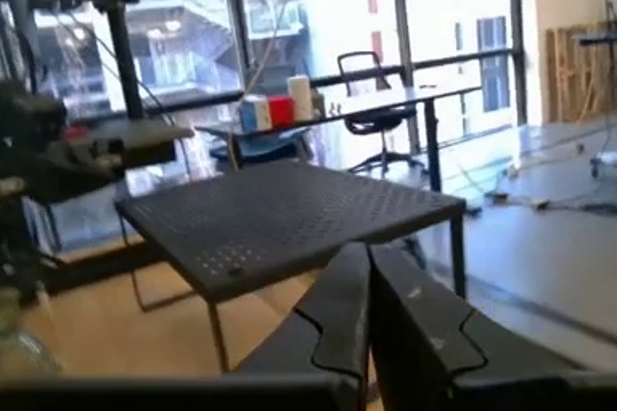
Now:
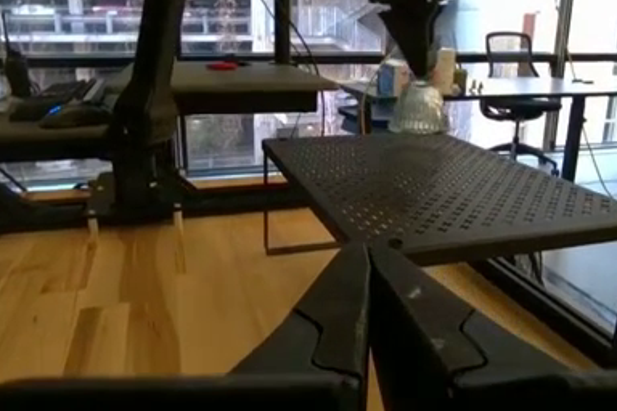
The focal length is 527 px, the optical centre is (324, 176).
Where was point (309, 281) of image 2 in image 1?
[188, 329]
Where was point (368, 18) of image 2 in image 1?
[225, 58]
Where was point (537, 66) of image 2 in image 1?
[389, 79]
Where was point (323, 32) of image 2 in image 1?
[183, 79]
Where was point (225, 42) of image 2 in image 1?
[80, 105]
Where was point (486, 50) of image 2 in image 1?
[339, 72]
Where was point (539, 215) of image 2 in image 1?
[366, 218]
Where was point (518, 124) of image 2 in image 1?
[383, 135]
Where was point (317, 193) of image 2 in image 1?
[168, 242]
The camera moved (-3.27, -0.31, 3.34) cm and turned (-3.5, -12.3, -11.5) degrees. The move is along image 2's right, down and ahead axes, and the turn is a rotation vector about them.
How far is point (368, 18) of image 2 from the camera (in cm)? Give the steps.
Same point in image 1: (225, 58)
Lens distortion: small
Without the rotation = (225, 58) rotated by (3.5, 12.3, 11.5) degrees = (367, 19)
Shift in x = 367 − 368 = -1 px, too small to triangulate
Depth ≈ 346.8 cm
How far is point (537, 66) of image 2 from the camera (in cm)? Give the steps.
Same point in image 1: (389, 79)
Lens distortion: small
Without the rotation = (389, 79) rotated by (3.5, 12.3, 11.5) degrees = (533, 67)
Shift in x = 533 − 537 = -4 px, too small to triangulate
Depth ≈ 371.6 cm
